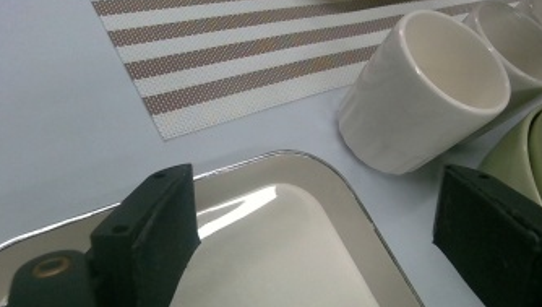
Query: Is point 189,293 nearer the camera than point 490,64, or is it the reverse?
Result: point 189,293
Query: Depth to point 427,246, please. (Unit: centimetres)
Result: 19cm
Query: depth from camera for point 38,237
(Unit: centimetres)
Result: 11cm
